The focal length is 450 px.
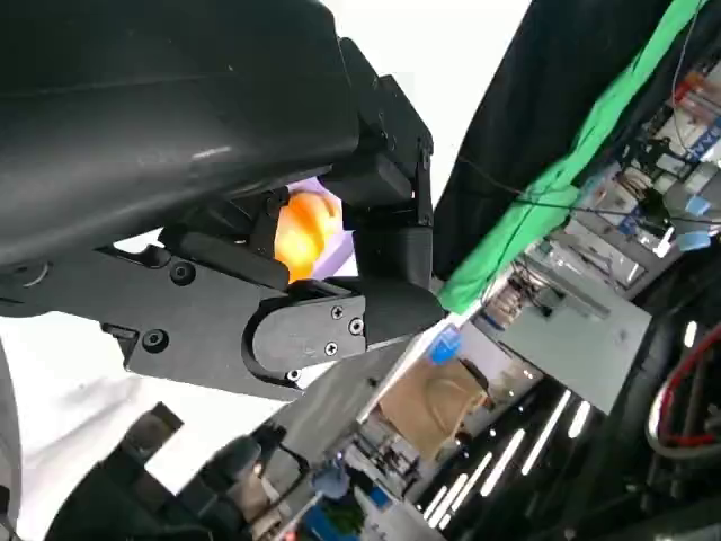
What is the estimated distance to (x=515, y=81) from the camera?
2.269 feet

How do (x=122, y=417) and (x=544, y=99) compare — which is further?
(x=544, y=99)

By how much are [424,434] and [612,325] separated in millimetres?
670

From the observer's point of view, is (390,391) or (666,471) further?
(666,471)

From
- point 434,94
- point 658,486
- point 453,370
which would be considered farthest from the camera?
point 658,486

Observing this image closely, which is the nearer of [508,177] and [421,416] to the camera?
[508,177]

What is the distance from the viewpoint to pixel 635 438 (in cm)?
376.4

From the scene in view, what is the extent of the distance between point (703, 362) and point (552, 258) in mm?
2974

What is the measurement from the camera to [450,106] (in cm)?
49.2

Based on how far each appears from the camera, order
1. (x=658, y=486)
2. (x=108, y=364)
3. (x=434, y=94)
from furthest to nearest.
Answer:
(x=658, y=486), (x=434, y=94), (x=108, y=364)

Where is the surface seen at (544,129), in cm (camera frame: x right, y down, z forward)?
(29.8, -24.0, 73.7)

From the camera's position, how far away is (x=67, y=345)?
273 mm

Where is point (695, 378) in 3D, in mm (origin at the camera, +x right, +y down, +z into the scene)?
(2654, 857, 3536)

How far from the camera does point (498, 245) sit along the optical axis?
87.8 centimetres

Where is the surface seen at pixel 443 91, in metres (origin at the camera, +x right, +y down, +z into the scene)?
(0.079, -0.186, 0.455)

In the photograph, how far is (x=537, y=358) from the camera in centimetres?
123.9

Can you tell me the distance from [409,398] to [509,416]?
431.5 centimetres

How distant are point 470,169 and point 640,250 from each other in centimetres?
478.8

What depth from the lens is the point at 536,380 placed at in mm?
5072

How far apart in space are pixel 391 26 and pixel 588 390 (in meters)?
1.15

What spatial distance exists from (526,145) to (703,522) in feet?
9.84

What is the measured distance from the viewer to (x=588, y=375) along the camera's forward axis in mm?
1214

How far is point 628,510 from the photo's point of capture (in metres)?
3.36
